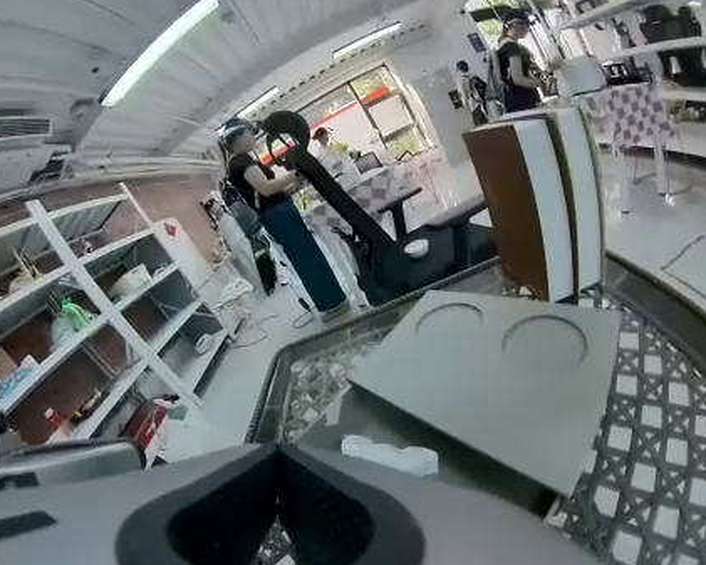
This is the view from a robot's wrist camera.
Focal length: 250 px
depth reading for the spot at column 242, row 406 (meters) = 1.5
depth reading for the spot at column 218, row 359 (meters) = 2.3
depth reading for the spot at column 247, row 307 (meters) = 2.9
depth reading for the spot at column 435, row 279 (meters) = 0.9
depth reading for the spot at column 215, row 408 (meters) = 1.6
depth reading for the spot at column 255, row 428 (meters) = 0.3
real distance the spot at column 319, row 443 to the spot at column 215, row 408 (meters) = 1.8
